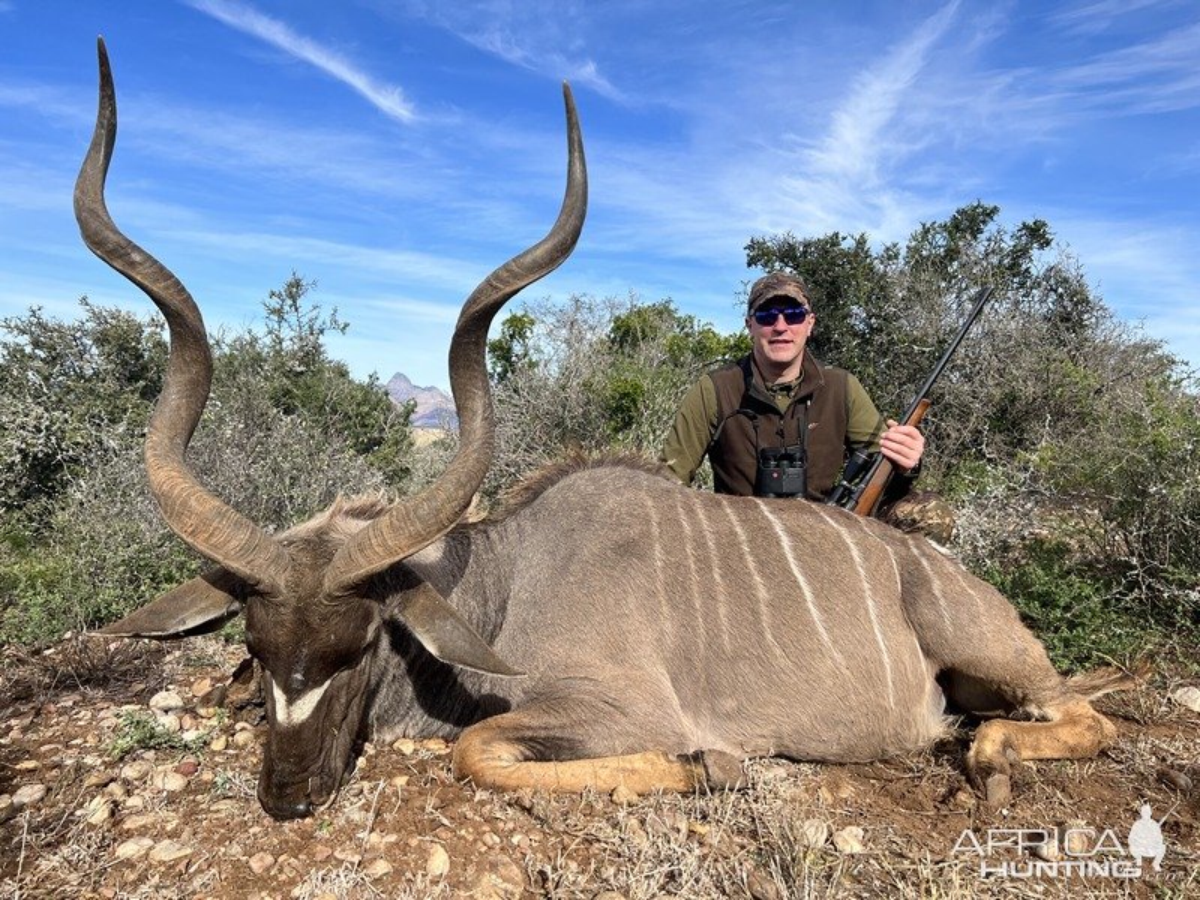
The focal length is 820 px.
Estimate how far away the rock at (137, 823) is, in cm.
231.3
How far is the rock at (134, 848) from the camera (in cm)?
217.4
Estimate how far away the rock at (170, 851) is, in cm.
216.0
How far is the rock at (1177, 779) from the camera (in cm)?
267.9
